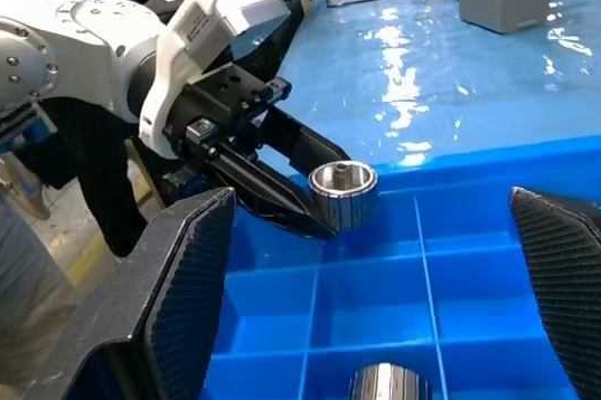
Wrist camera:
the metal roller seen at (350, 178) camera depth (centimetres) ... 22.9
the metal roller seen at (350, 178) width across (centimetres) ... 3.1
